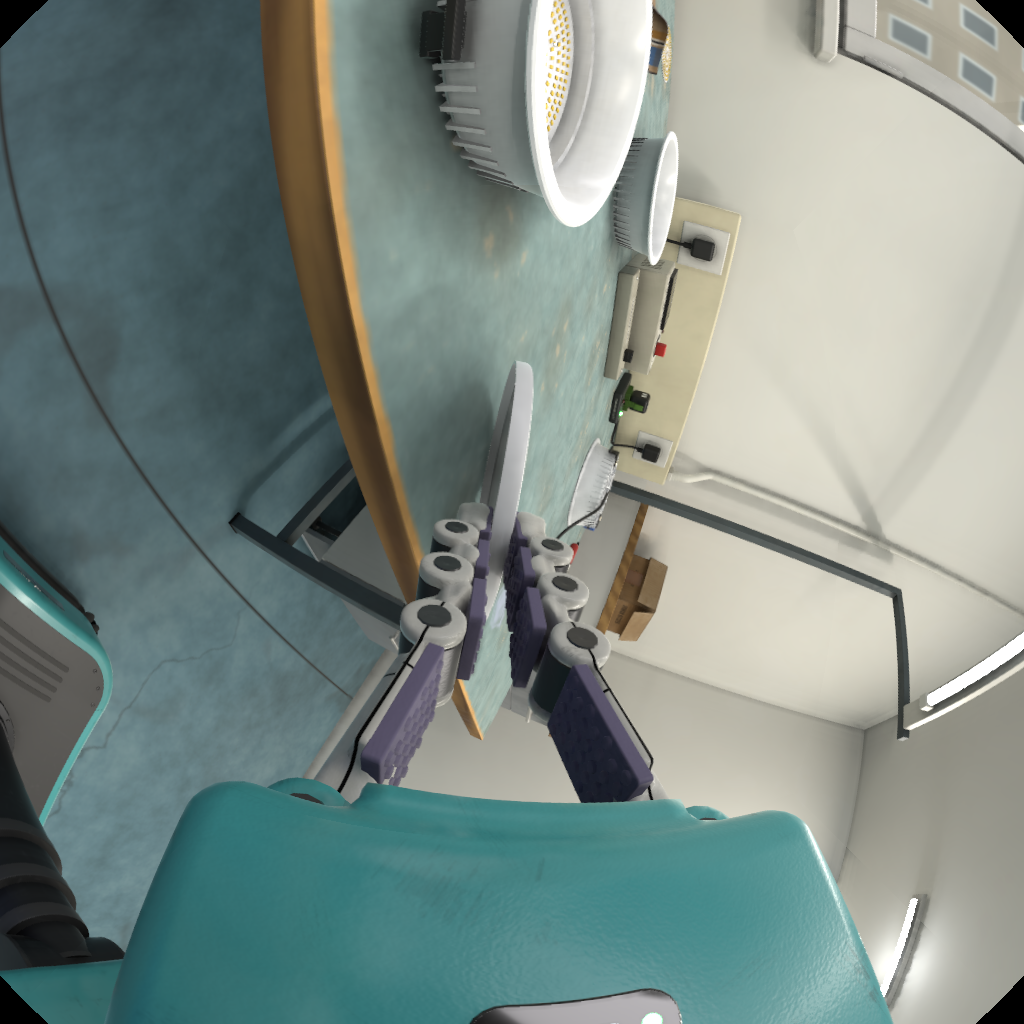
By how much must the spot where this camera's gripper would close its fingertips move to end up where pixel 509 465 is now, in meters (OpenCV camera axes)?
(0.004, -0.031, -0.006)

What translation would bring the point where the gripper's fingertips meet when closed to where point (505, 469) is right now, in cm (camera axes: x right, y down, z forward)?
(0.3, -3.0, -0.6)

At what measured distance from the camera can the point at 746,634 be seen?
1379 mm

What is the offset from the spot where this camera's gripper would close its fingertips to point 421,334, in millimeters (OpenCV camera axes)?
(-32, -88, 7)

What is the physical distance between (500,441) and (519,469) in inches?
4.80

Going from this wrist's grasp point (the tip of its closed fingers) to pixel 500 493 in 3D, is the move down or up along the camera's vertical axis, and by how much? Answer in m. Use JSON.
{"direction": "up", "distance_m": 0.022}

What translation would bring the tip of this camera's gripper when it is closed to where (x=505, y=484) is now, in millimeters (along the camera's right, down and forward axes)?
(3, -25, -7)

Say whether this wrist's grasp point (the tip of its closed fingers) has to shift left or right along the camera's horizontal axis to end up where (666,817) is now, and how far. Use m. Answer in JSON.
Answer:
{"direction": "right", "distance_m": 0.026}

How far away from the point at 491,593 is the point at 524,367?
95 mm

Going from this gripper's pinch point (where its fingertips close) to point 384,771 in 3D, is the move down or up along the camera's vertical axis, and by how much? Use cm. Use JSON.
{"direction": "down", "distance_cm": 2.7}

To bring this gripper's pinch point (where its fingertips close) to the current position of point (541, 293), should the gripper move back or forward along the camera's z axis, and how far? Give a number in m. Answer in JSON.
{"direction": "forward", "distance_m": 0.106}

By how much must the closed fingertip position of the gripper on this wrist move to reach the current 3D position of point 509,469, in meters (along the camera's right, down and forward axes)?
(0.004, -0.030, -0.006)

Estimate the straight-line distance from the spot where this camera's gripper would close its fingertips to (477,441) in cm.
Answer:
11.4

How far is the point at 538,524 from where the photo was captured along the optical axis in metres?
0.153

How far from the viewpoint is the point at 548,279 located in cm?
25.6

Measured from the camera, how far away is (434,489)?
21.6 cm

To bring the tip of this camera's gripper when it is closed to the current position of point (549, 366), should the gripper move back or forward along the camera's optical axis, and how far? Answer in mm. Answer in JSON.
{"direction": "forward", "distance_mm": 175}

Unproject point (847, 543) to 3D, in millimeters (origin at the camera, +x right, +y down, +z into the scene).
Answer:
(942, 88, 902)

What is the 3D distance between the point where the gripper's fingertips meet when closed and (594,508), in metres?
0.524
